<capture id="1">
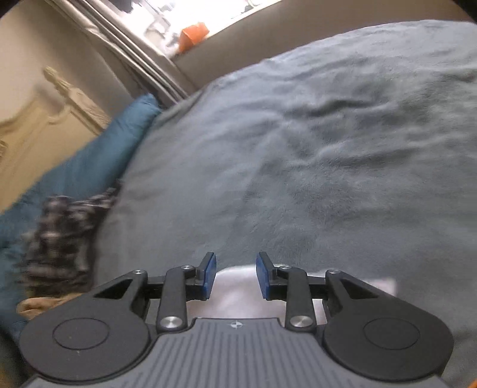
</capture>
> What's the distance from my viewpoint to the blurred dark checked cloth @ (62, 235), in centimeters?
46.7 cm
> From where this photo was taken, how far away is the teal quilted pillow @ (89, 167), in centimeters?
69.3 cm
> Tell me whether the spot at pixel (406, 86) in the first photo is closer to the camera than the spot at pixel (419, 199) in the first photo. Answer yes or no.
no
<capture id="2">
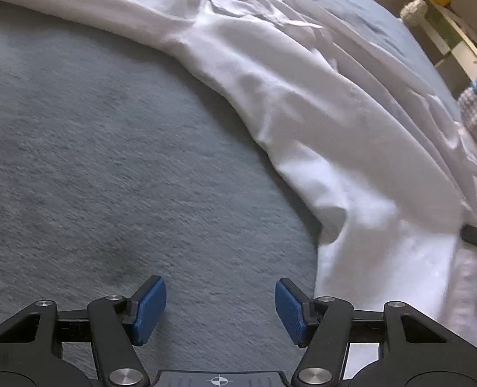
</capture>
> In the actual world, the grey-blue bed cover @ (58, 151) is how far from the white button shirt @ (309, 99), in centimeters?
17.8 cm
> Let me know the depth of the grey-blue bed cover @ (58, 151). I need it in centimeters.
16.3 cm
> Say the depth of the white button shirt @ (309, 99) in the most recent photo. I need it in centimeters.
23.0 cm
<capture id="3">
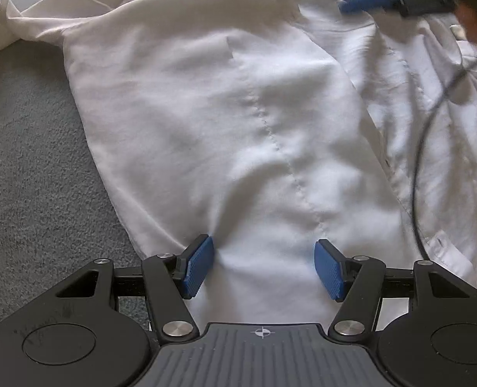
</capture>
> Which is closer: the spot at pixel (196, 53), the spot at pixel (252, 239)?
the spot at pixel (252, 239)
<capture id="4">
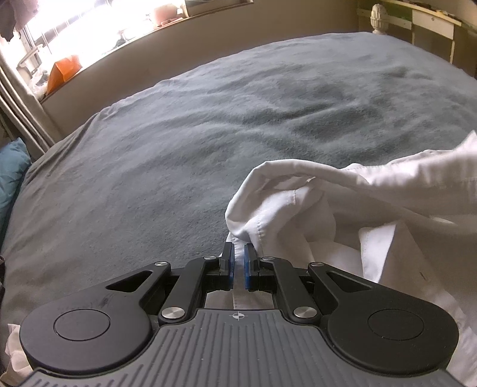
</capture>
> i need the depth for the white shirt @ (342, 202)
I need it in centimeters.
15.4 cm
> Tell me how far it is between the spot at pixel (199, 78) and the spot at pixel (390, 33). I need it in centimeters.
88.1 cm
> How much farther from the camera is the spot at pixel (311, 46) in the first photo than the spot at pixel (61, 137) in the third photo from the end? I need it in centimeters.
32.3 cm
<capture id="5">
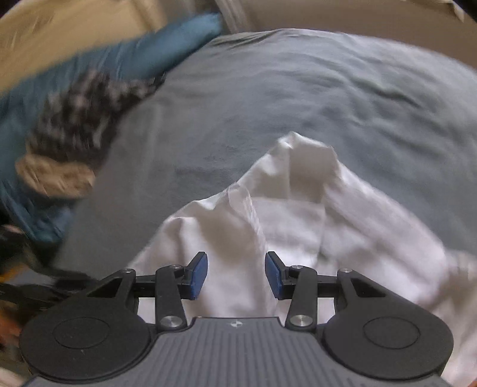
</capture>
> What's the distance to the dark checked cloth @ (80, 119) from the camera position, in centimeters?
43.8 cm
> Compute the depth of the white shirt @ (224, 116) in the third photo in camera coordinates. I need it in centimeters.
18.4 cm
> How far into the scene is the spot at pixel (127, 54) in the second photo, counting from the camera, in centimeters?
22.4 cm
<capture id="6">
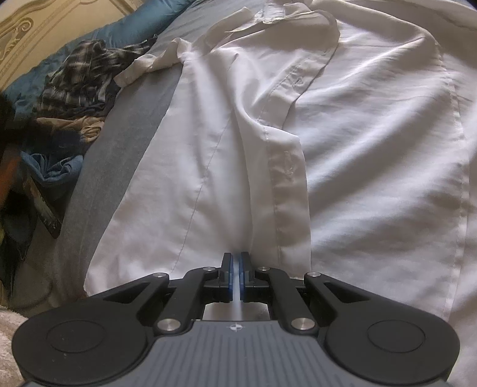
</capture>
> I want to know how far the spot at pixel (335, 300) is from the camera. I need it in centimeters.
6.6 cm
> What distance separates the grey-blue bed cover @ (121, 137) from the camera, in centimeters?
35.8 cm
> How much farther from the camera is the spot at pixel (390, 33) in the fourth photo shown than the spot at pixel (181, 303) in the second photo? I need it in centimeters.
45.0 cm
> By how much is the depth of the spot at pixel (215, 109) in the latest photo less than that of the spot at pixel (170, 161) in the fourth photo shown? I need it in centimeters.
4.3 cm
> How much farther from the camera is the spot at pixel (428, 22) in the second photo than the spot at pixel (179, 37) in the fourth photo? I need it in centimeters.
32.9 cm
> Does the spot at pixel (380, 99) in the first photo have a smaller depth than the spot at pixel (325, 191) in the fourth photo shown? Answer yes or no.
no
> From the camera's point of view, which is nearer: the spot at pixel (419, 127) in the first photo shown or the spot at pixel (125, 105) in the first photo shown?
the spot at pixel (419, 127) in the first photo shown
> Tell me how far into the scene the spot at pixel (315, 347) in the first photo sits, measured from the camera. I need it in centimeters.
4.5 cm
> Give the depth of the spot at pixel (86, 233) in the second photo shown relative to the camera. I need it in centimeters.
15.2 cm
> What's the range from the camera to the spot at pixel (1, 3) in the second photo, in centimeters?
18.7 cm
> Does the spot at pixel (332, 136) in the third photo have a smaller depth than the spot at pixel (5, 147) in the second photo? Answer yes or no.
no
